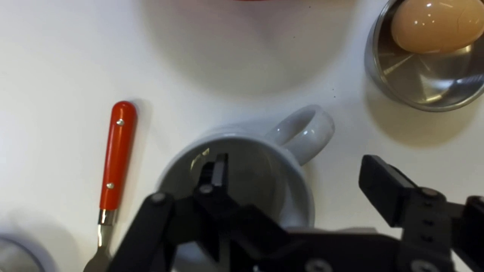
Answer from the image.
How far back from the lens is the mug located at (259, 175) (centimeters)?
~21.9 cm
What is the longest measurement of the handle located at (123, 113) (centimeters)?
~9.0 cm
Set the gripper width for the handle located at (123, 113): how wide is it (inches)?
~0.7 in
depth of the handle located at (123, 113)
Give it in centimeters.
~21.6 cm
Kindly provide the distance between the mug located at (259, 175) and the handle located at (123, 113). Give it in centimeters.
~11.6 cm
